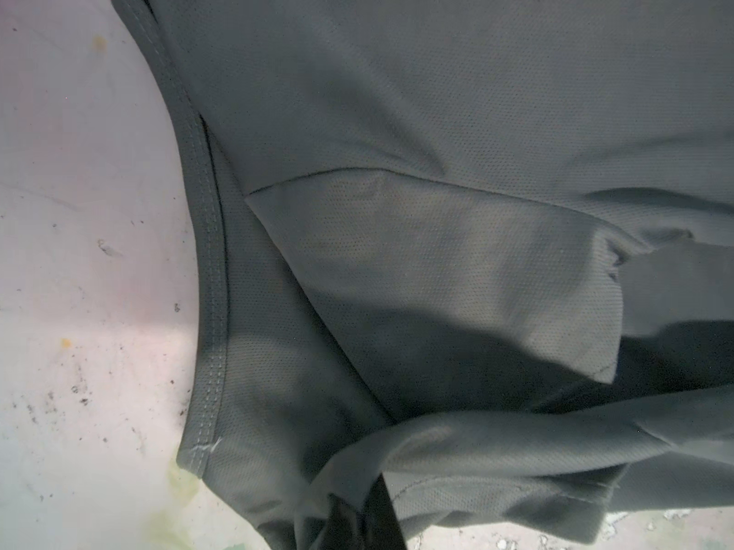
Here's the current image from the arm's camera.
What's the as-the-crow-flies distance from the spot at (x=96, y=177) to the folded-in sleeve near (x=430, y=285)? Straight line: 0.146 metres.
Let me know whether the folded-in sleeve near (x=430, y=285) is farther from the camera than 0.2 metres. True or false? False.
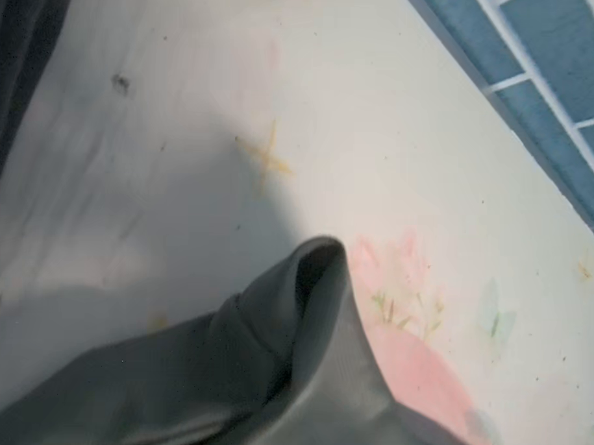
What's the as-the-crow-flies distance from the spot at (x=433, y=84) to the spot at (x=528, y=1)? Straight line: 0.069 metres.
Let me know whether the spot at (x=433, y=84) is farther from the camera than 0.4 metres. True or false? False.
